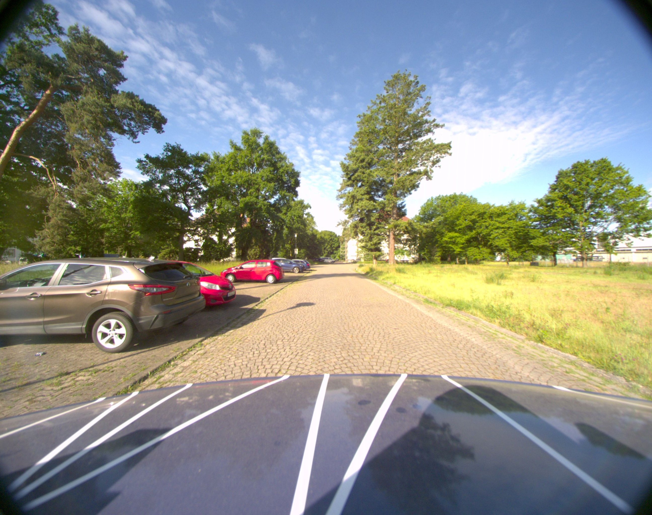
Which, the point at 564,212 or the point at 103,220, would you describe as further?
the point at 103,220

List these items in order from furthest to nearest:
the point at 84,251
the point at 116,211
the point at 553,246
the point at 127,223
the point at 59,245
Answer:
1. the point at 127,223
2. the point at 116,211
3. the point at 84,251
4. the point at 553,246
5. the point at 59,245

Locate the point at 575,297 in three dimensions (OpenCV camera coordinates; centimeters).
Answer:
(953, 145, 879)

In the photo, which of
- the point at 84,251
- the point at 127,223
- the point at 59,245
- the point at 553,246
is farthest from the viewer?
the point at 127,223

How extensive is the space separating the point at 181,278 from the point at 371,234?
3207 centimetres

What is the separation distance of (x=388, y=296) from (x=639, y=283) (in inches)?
602

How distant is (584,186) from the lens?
72.1 ft

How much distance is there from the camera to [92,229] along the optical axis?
41061mm

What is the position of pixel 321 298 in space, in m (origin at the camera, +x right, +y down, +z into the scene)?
(-0.23, 1.54, 9.19)

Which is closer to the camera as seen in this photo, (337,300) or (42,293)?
(42,293)

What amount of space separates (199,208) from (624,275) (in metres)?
47.7

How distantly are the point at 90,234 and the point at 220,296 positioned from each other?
5450 cm

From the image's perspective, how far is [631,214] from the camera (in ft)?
66.7

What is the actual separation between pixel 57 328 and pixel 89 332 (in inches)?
15.9

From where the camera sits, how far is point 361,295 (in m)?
10.1

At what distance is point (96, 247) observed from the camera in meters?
43.0

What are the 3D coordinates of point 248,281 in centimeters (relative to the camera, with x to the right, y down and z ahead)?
(-486, 132, 1414)

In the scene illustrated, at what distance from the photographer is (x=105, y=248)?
44.9m

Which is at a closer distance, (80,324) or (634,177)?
(80,324)

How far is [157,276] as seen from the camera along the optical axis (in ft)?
14.4

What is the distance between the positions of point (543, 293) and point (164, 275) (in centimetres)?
1420

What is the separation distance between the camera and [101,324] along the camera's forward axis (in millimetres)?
3955

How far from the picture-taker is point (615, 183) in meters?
22.7
